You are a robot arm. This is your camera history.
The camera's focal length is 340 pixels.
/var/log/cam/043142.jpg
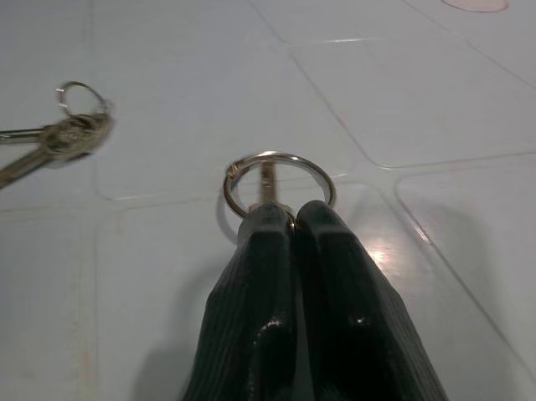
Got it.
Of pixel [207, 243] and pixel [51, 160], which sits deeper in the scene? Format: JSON {"value": "pixel [51, 160]"}
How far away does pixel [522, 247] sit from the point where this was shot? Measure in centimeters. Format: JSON {"value_cm": 11.9}
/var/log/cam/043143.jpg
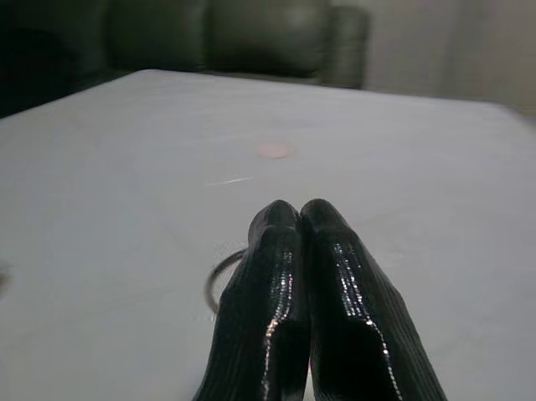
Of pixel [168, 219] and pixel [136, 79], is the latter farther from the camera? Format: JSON {"value": true}
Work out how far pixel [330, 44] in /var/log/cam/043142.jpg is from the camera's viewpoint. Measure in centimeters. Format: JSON {"value_cm": 20.7}
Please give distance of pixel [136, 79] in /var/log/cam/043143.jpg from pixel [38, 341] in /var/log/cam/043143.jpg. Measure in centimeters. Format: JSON {"value_cm": 88.6}
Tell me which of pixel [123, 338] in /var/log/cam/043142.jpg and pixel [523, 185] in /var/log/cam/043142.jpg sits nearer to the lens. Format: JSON {"value": "pixel [123, 338] in /var/log/cam/043142.jpg"}
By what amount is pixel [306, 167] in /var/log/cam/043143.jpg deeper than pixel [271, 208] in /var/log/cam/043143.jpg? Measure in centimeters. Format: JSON {"value_cm": 26.7}
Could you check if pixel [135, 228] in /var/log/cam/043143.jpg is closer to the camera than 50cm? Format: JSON {"value": true}
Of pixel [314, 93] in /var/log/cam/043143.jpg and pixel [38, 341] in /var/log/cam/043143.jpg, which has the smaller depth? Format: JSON {"value": "pixel [38, 341] in /var/log/cam/043143.jpg"}
